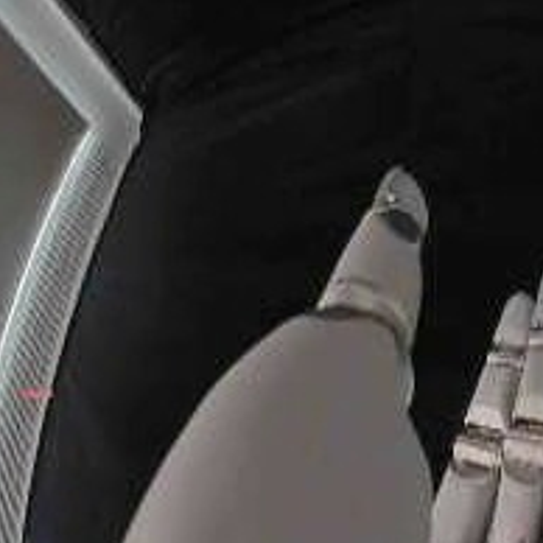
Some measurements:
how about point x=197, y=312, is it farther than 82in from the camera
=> nope
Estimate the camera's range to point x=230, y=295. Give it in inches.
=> about 38.1in
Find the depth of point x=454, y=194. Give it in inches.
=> about 28.3in
